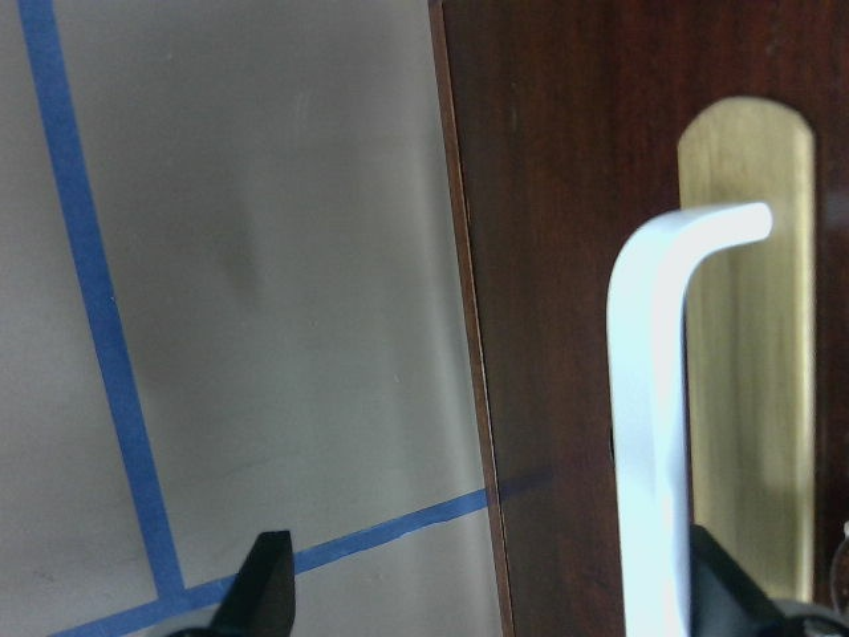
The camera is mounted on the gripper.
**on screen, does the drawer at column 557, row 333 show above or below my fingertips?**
Above

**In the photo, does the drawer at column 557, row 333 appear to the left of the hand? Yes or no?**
No

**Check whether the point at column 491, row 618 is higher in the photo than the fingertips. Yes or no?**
No

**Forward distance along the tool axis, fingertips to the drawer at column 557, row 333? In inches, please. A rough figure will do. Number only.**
2

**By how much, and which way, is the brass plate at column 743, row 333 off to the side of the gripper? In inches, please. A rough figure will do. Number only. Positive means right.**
2

